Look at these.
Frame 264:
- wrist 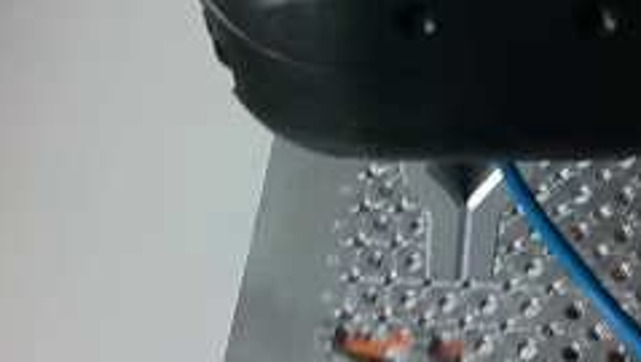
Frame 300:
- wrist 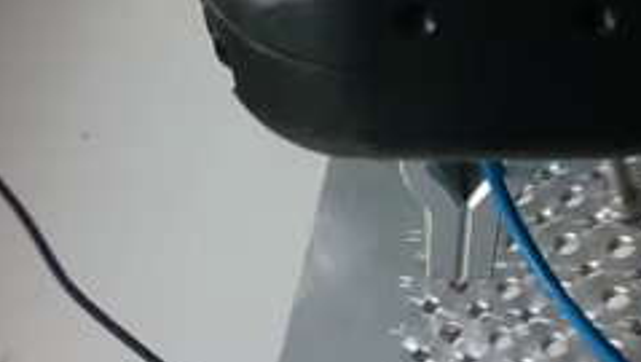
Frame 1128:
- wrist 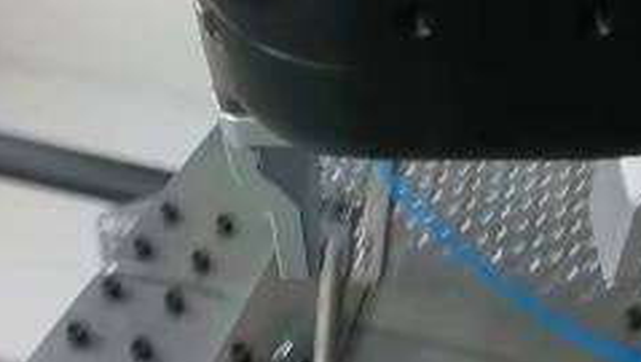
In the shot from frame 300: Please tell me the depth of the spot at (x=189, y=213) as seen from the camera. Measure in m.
1.309m.
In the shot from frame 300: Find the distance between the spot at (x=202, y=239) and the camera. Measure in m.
1.276m.
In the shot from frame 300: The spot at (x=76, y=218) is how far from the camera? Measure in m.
1.401m.
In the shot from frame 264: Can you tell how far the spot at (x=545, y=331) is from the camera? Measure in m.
0.363m.
